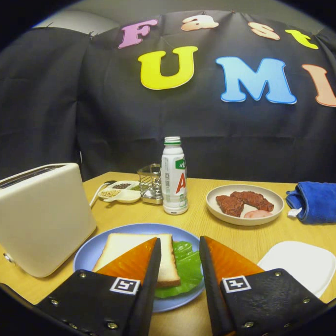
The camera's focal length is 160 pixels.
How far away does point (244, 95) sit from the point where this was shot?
59.0 cm or so.
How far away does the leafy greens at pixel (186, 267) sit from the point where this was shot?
17.5 cm or so.
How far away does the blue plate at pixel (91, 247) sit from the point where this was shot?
22.4 cm or so.
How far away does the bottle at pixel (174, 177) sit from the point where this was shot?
36.5 cm or so.
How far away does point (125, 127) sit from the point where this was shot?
81.8 cm or so.
